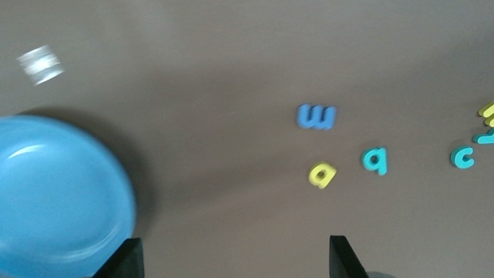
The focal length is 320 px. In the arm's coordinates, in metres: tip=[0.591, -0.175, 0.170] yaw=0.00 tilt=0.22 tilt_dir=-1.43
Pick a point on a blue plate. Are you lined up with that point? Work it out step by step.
Blue plate: pixel (66, 211)
Where the gripper would land: (242, 131)
Offset right in the image ≈ -0.201 m
Offset up in the image ≈ -0.086 m
Image right, in the arm's axes = (cos(yaw), sin(yaw)) = (cos(0.00), sin(0.00)) = (1.000, 0.000)
Image up, in the arm's axes = (-sin(yaw), cos(yaw)) = (0.000, 1.000)
Move = offset right × image right + offset up × image up = -0.201 × (1.000, 0.000) + (-0.086) × (0.000, 1.000) = (-0.201, -0.086) m
Goal = tip + move = (0.591, -0.175) + (-0.201, -0.086) = (0.390, -0.261) m
Length of the move = √((-0.201)² + (-0.086)²) = 0.219 m
Lined up (within 0.02 m)? 0.219 ≥ 0.02, so no
